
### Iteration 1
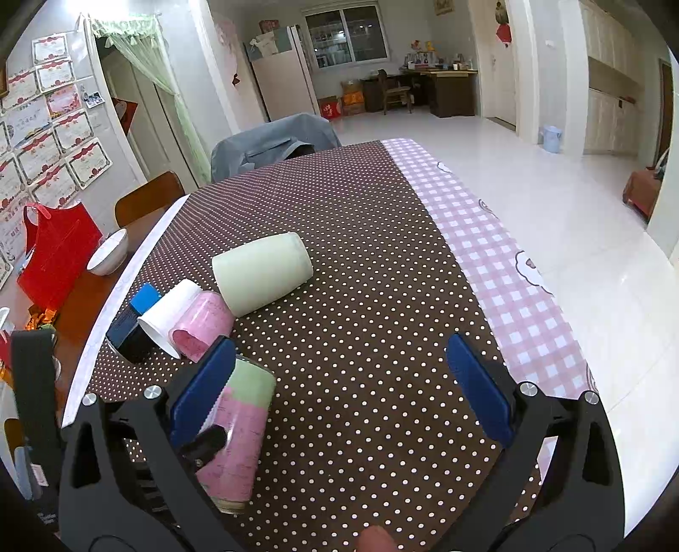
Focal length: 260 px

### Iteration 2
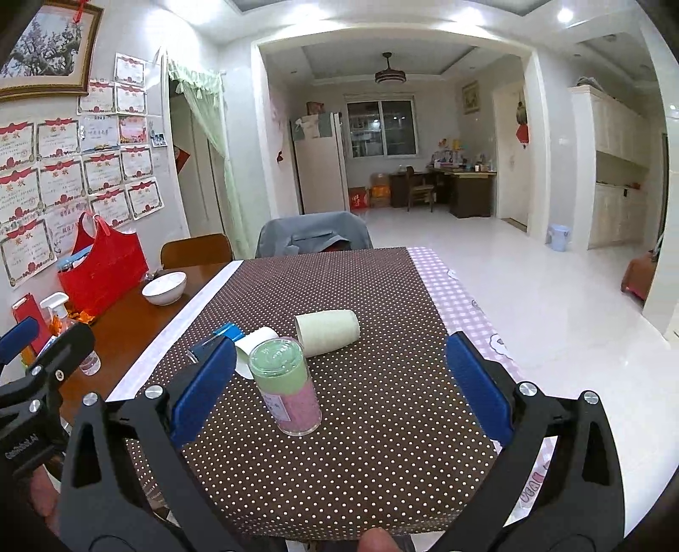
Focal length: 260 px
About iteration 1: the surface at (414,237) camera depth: 34 cm
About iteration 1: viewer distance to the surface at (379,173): 50 cm
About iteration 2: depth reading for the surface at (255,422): 32 cm
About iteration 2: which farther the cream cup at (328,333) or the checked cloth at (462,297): the checked cloth
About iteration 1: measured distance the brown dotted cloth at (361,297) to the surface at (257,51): 390 cm
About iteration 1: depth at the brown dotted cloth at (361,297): 29 cm
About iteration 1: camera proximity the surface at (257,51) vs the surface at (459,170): the surface at (459,170)
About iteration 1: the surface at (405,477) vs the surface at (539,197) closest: the surface at (405,477)
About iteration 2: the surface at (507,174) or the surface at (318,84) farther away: the surface at (318,84)
